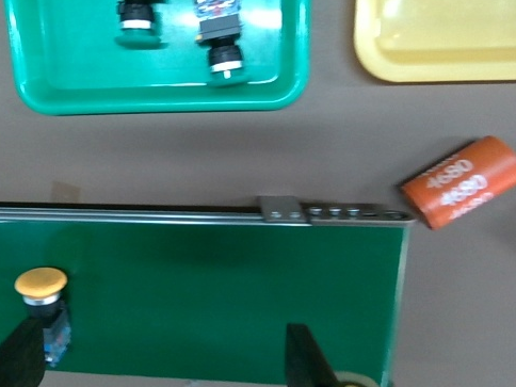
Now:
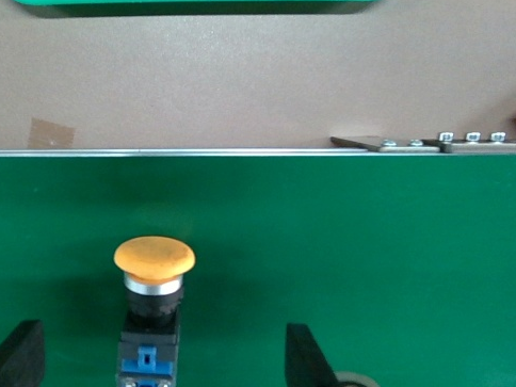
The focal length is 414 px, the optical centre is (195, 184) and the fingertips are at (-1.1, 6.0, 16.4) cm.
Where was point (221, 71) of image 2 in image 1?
[177, 152]
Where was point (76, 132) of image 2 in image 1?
[81, 190]
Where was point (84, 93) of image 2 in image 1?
[86, 165]
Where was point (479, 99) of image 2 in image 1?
[368, 171]
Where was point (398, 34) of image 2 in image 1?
[303, 125]
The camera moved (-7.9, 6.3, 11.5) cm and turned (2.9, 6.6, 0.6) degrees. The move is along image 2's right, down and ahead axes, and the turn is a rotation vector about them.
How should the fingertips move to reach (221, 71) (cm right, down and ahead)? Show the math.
Match in image 1: (177, 152)
Lens distortion: small
Corrected for the turn = (177, 152) rotated by (-2.9, -6.6, -0.6) degrees = (129, 173)
Parallax in y = 173 - 71 = 102 px
Pixels from centre = 173 - 184 = -11 px
Depth = (focal length * move down - pixels from centre * move ahead) / parallax = (414 * 6.3 - (-11) * 11.5) / 102 = (2608.2 - (-126.5)) / 102 = 2734.7 / 102 = 26.8 cm
Right of the camera = (x - centre x) * depth / focal length = (221 - 195) * 26.8 / 414 = 1.7 cm
Down from the camera = (y - centre y) * depth / focal length = (71 - 184) * 26.8 / 414 = -7.3 cm
Offset = (right, down, depth) - fingertips = (1.7, -7.3, 26.8) - (-1.1, 6.0, 16.4) = (2.8, -13.3, 10.4) cm
Between the fingers? no
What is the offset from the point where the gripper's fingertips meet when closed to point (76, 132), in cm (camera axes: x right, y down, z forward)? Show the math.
Match in image 1: (81, 190)
Lens distortion: small
Corrected for the turn = (81, 190) rotated by (-2.9, -6.6, -0.6) degrees = (28, 213)
Parallax in y = 213 - 132 = 81 px
Pixels from centre = 213 - 184 = 29 px
Depth = (focal length * move down - pixels from centre * move ahead) / parallax = (414 * 6.3 - 29 * 11.5) / 81 = (2608.2 - 333.5) / 81 = 2274.7 / 81 = 28.1 cm
Right of the camera = (x - centre x) * depth / focal length = (76 - 195) * 28.1 / 414 = -8.1 cm
Down from the camera = (y - centre y) * depth / focal length = (132 - 184) * 28.1 / 414 = -3.5 cm
Offset = (right, down, depth) - fingertips = (-8.1, -3.5, 28.1) - (-1.1, 6.0, 16.4) = (-7.0, -9.5, 11.7) cm
Between the fingers? no
